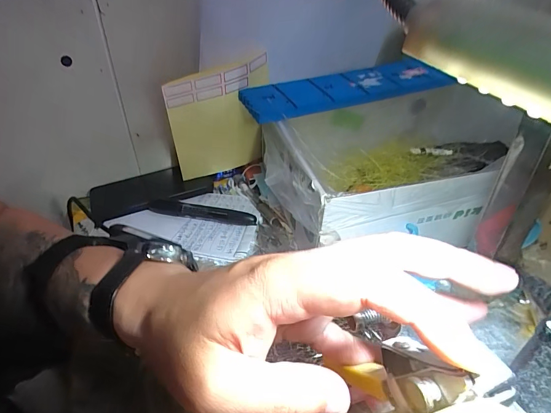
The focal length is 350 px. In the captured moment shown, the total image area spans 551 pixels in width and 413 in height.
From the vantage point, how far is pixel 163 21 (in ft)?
1.57

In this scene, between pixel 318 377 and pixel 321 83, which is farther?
pixel 321 83

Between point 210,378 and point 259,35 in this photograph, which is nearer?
point 210,378

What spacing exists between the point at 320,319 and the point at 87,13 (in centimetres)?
40.6

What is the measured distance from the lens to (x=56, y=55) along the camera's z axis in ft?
1.25

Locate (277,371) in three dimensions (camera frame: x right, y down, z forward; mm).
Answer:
(0, 74, 157)

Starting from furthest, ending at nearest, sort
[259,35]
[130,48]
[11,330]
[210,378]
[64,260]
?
[130,48], [259,35], [11,330], [64,260], [210,378]

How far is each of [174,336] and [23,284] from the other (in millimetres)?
161

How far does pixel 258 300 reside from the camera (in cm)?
15.0

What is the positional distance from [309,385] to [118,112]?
0.42m

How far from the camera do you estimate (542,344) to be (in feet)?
0.65

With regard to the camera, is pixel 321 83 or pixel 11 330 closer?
pixel 11 330

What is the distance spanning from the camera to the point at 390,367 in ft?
0.54

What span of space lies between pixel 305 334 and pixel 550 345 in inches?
4.87

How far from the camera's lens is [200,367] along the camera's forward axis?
0.471ft

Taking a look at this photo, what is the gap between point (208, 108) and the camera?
15.87 inches

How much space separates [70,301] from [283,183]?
0.710 ft

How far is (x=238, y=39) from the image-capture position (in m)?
0.43

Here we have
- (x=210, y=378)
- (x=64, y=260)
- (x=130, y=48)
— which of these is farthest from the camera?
(x=130, y=48)

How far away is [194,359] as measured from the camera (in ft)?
0.48

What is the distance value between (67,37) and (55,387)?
0.40 m

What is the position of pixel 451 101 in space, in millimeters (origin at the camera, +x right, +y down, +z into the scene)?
(235, -142, 500)

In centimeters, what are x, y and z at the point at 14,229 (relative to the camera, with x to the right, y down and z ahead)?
(-21.5, 1.9, 26.8)
